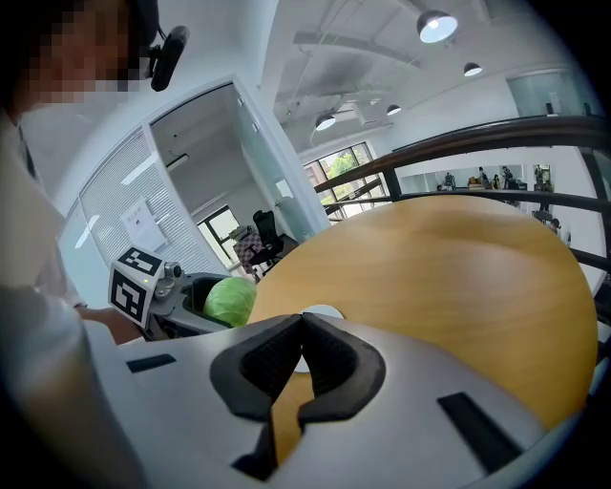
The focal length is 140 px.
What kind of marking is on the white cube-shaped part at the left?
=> Black-and-white square marker patterns
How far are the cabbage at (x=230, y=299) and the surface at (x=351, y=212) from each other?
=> About 17 ft
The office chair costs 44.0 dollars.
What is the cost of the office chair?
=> 44.0 dollars
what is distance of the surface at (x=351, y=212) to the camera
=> About 16 ft
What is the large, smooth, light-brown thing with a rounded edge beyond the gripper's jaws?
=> It is a round wooden table.
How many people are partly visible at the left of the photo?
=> One person
